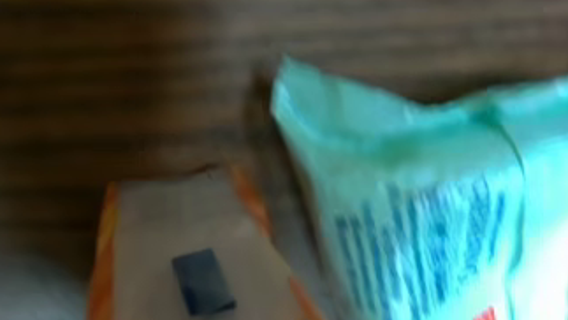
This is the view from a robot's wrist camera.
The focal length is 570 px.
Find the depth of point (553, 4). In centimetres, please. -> Roughly 11.1 centimetres.
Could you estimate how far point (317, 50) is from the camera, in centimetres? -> Roughly 10.1 centimetres.
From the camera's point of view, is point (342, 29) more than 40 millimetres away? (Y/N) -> Y.
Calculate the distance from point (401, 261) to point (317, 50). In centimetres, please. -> Roughly 3.8 centimetres.
